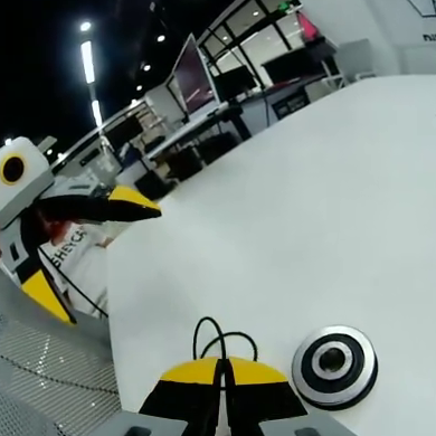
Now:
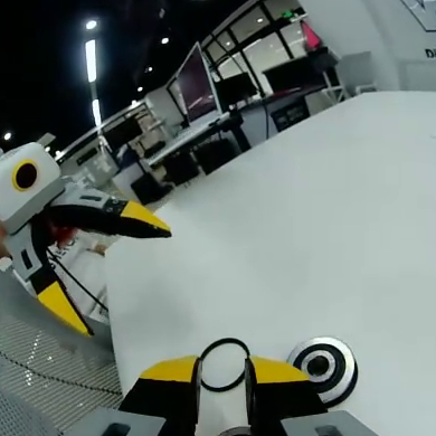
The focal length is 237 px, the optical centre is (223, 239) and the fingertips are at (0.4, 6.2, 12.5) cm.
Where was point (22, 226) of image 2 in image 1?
[12, 220]
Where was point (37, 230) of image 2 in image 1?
[27, 224]
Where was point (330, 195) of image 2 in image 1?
[334, 175]
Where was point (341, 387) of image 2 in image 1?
[360, 384]
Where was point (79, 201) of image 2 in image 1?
[68, 191]
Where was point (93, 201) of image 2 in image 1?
[81, 190]
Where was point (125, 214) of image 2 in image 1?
[113, 197]
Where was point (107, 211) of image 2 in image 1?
[95, 197]
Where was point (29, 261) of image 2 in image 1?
[17, 253]
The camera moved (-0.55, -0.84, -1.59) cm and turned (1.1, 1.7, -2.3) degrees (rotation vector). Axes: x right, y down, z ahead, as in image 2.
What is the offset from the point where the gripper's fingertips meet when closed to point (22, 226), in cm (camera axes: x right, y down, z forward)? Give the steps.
Same point in image 1: (12, 220)
Lens distortion: too large to triangulate
Depth ≈ 16.3 cm
Right of the camera ≈ -18.8 cm
Down from the camera ≈ -1.3 cm
Offset = (right, down, depth) − fingertips = (-18.8, -1.3, 16.3) − (0.4, 6.2, 12.5) = (-19.2, -7.5, 3.8) cm
Between the fingers? no
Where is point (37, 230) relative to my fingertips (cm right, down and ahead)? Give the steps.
Same point in image 1: (27, 224)
Lens distortion: too large to triangulate
Depth ≈ 17.6 cm
Right of the camera ≈ -17.9 cm
Down from the camera ≈ -0.9 cm
Offset = (right, down, depth) − fingertips = (-17.9, -0.9, 17.6) − (0.4, 6.2, 12.5) = (-18.3, -7.1, 5.1) cm
Between the fingers? no
